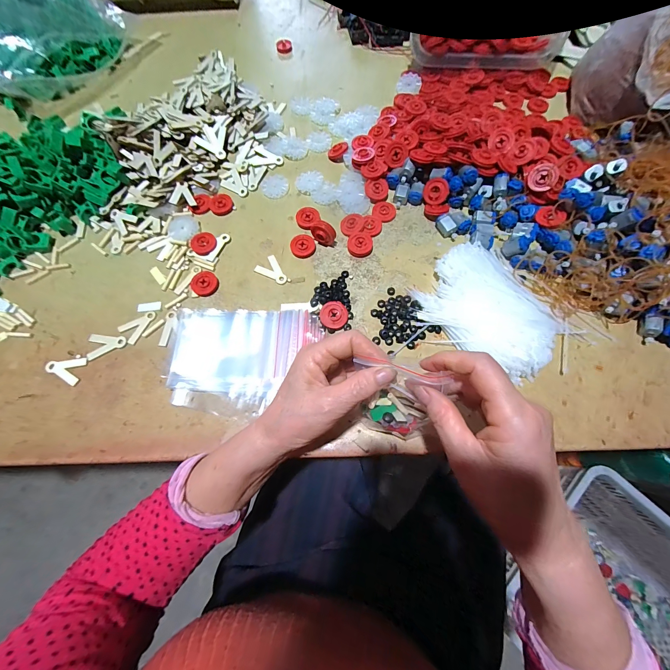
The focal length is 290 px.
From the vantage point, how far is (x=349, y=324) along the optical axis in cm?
34.4

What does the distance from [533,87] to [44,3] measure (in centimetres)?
80.7

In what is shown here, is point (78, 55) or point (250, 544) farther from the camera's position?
point (78, 55)

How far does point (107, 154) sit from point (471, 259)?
1.667ft

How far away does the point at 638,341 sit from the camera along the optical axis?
0.33 meters

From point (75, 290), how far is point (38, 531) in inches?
43.05

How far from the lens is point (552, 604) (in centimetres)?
17.3

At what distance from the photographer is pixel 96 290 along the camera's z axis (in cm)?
36.5

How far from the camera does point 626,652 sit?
0.17m

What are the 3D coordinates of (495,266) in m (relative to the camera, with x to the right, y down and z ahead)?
(0.195, -0.083, 0.350)

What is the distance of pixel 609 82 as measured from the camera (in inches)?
15.72

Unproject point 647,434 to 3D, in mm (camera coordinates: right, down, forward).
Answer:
(315, 101, 290)

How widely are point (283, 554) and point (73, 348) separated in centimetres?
35.3

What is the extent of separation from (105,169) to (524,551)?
0.58 metres

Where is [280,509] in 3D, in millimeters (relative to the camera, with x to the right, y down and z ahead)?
(-70, 224, 371)

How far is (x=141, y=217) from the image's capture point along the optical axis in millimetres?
396

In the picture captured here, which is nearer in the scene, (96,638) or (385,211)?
(96,638)

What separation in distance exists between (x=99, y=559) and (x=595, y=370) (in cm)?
52.1

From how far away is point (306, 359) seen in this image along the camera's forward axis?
236mm

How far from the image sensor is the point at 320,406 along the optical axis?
0.22 m

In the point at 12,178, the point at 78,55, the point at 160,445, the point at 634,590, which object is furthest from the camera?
the point at 634,590

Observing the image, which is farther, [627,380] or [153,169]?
[153,169]

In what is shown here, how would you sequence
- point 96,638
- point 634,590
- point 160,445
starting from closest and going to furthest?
point 96,638
point 160,445
point 634,590
